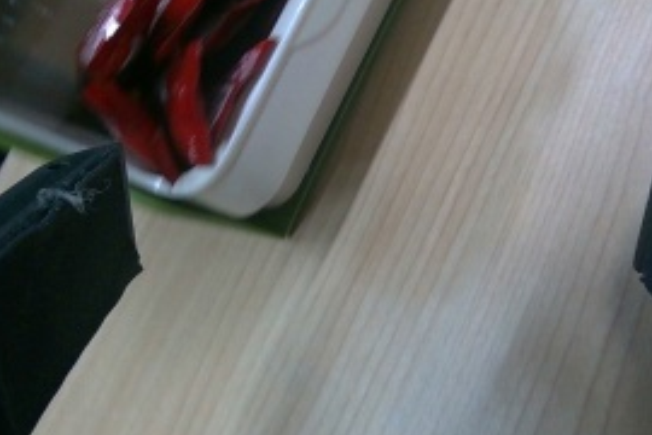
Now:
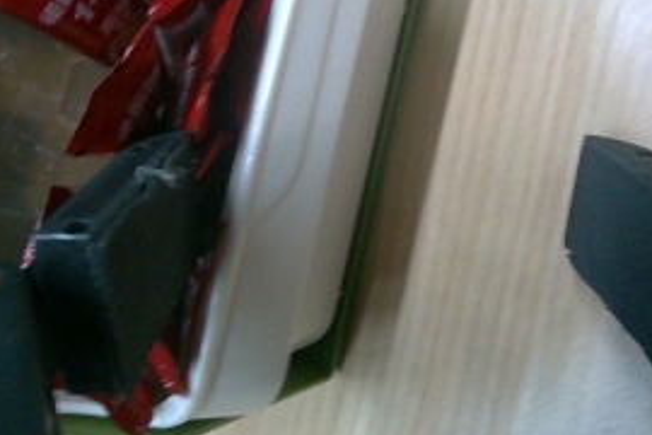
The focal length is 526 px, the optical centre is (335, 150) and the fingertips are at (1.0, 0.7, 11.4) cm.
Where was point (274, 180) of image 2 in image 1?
[317, 22]
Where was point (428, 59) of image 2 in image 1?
out of view
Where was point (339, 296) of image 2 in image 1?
[307, 170]
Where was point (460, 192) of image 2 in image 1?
[433, 98]
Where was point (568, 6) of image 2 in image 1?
out of view
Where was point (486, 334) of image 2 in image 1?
[434, 203]
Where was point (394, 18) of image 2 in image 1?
out of view
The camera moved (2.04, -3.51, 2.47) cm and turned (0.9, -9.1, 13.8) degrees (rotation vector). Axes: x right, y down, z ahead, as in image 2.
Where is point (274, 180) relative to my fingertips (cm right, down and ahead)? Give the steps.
Same point in image 1: (317, 22)
Lens distortion: small
Without the rotation = (317, 22) rotated by (-0.9, 9.1, -13.8) degrees = (371, 28)
Disparity in y = 28 - 180 = -152 px
Pixels from centre = 28 - 150 = -122 px
Depth = (focal length * move down - pixels from centre * move ahead) / disparity = (526 * (-3.51) - (-122) * 2.47) / (-152) = (-1846.26 - (-301.34)) / (-152) = -1544.92 / (-152) = 10.2 cm
Right of the camera = (x - centre x) * depth / focal length = (274 - 335) * 10.2 / 526 = -1.2 cm
Down from the camera = (y - centre y) * depth / focal length = (180 - 150) * 10.2 / 526 = 0.6 cm
From the fingertips = (right, down, depth) - fingertips = (-1.2, 0.6, 10.2) - (1.0, 0.7, 11.4) = (-2.2, -0.1, -1.2) cm
Between the fingers? maybe
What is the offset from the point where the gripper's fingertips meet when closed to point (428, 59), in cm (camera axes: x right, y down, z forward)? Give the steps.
Same point in image 1: out of view, so can't triangulate
Depth: about 15.9 cm
Right of the camera = (x - centre x) * depth / focal length = (428 - 335) * 15.9 / 526 = 2.8 cm
Down from the camera = (y - centre y) * depth / focal length = (59 - 150) * 15.9 / 526 = -2.8 cm
From the fingertips = (right, down, depth) - fingertips = (2.8, -2.8, 15.9) - (1.0, 0.7, 11.4) = (1.8, -3.5, 4.5) cm
Between the fingers? no
